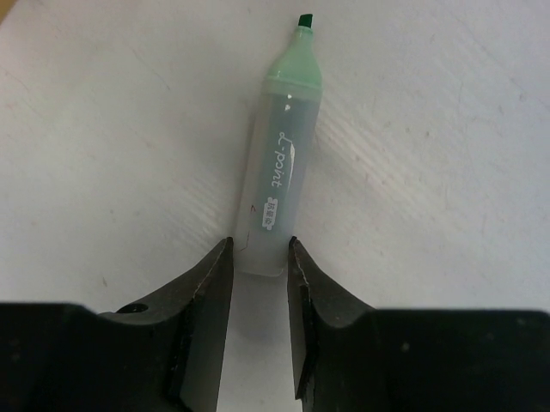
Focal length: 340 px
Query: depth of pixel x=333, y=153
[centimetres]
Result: 14.3 cm
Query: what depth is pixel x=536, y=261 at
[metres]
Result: 0.153 m
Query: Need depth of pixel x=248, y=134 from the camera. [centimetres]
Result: 14.2 cm
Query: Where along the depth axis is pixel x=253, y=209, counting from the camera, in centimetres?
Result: 13.8 cm
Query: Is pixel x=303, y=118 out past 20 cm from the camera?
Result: No
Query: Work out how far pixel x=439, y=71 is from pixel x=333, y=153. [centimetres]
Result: 5.4 cm
